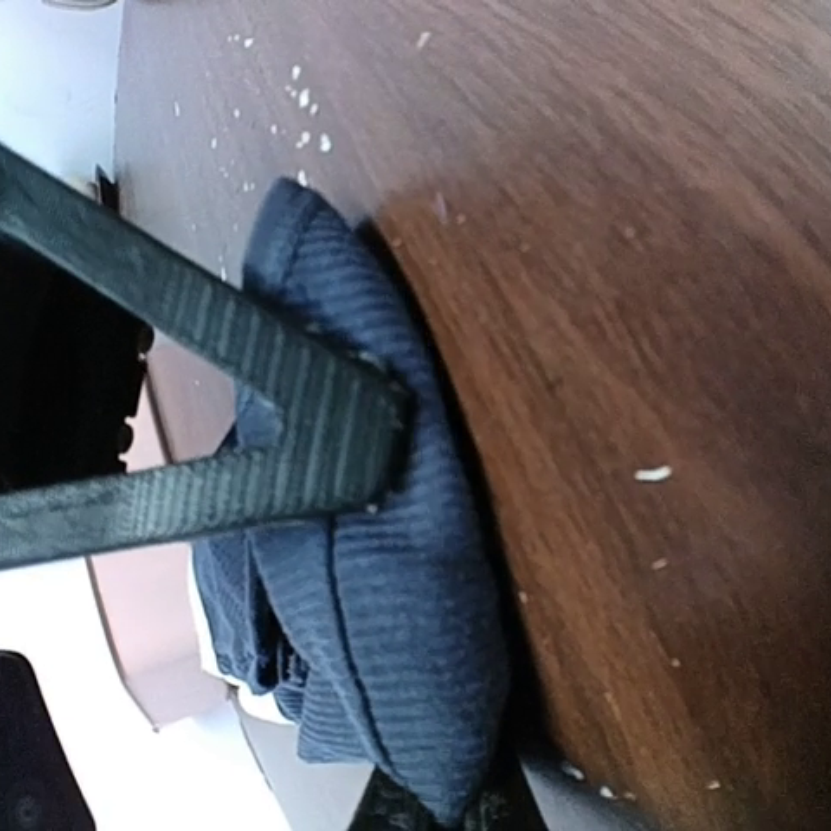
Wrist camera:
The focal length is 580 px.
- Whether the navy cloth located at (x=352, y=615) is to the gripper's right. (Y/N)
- N.
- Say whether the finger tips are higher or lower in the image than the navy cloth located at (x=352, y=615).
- Lower.
